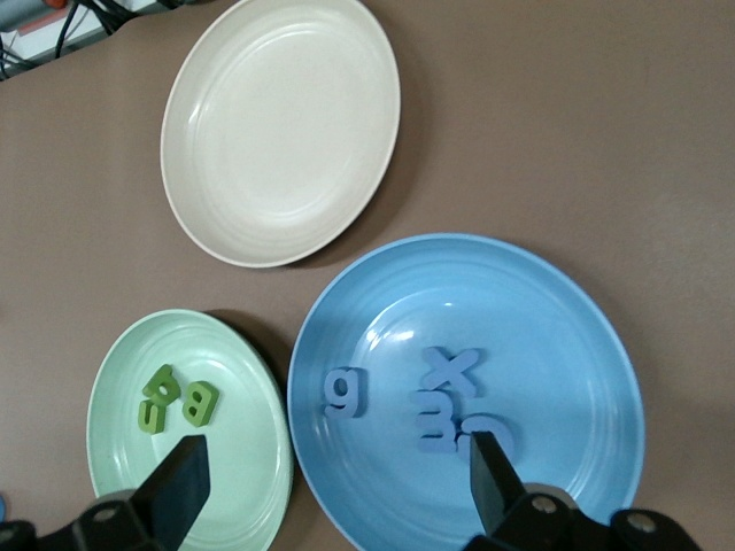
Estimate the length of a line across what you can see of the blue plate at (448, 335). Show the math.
Real size ≈ 19.7 cm
Edges: (289, 421), (628, 357)
Size in the image = √((628 − 289)² + (421 − 357)²) = 345 px
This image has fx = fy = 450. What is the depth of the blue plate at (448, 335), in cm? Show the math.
Depth = focal length × real size ÷ size in the image = 450 × 19.7 ÷ 345 = 25.7 cm
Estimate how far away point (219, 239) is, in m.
0.341
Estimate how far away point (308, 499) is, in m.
0.311
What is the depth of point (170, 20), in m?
0.397
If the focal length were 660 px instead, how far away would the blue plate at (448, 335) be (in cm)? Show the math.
Depth = focal length × real size ÷ size in the image = 660 × 19.7 ÷ 345 = 37.7 cm
